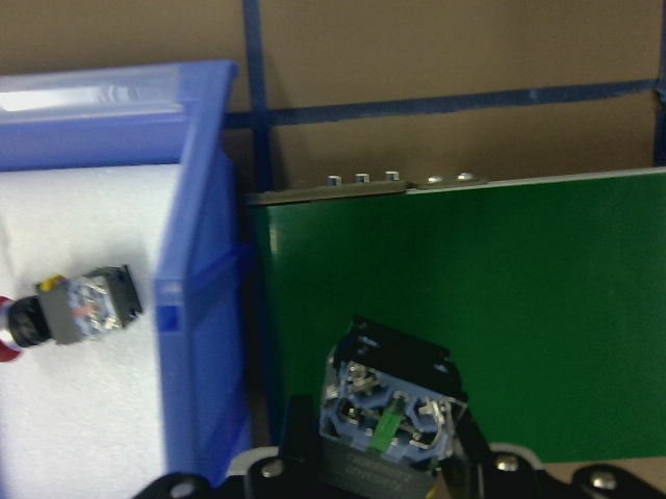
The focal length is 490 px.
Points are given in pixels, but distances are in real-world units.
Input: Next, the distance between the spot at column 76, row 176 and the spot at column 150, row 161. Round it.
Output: Roughly 5 cm.
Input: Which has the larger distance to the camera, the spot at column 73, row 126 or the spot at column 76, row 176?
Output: It would be the spot at column 76, row 176.
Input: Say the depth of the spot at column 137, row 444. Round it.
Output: 31 cm.
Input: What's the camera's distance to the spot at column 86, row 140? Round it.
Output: Roughly 25 cm from the viewpoint.
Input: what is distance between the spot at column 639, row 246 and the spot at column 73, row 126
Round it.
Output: Best guess: 29 cm.
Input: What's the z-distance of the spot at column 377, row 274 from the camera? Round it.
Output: Roughly 26 cm.
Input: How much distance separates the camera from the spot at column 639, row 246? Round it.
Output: It's roughly 25 cm from the lens.
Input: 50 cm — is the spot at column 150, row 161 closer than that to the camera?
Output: Yep.
